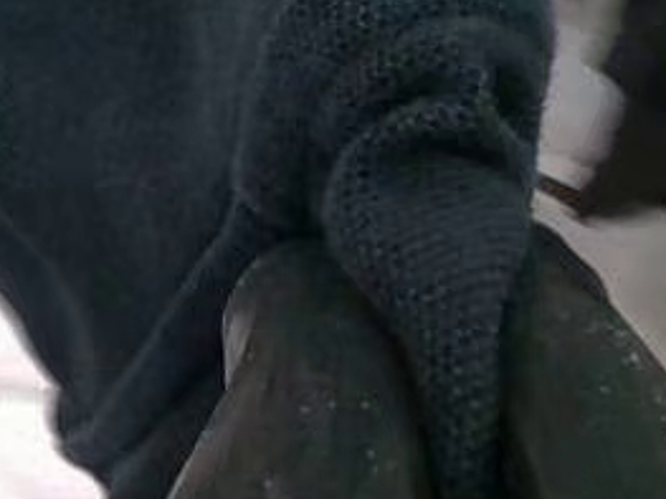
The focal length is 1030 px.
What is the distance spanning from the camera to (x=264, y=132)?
0.08 m

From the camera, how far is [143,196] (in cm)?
12.7

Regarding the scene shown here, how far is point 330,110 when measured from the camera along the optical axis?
79mm

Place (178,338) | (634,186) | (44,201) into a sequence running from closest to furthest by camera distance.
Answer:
(178,338) < (44,201) < (634,186)

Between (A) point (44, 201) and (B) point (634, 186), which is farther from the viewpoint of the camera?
(B) point (634, 186)

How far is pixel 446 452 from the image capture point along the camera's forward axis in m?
0.06

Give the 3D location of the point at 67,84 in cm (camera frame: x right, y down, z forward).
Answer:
(-3.4, -2.1, 13.0)

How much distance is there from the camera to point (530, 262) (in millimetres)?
72

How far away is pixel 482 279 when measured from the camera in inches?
2.67

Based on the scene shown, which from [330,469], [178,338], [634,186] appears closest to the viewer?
[330,469]

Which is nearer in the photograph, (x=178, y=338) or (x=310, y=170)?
(x=310, y=170)

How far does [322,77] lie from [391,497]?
36 millimetres

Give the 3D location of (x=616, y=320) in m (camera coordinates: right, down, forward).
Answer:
(0.019, 0.005, 0.069)

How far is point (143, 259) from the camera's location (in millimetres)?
129

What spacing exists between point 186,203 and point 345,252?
0.05m

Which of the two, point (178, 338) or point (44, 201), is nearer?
point (178, 338)

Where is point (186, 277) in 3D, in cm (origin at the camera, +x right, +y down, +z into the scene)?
(-1.7, 0.3, 11.9)

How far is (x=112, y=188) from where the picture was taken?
0.430 feet

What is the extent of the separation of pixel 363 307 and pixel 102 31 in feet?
0.23

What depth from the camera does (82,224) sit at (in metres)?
0.14

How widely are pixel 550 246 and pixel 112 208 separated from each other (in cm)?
7.2
